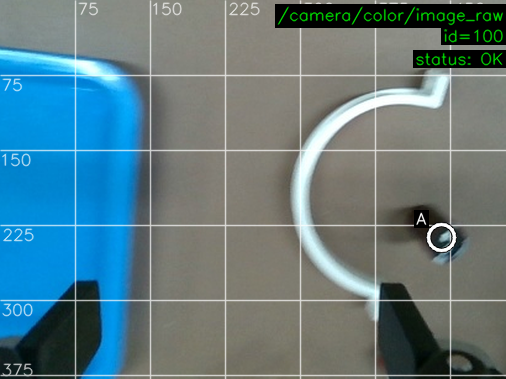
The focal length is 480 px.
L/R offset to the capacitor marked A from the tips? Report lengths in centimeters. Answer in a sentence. Relative to the jaws, the side-to-side position of the capacitor marked A is 13.1 cm right.
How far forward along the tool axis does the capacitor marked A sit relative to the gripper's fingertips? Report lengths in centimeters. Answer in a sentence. The remaining forward travel before the fingers are even with the capacitor marked A is 16.9 cm.
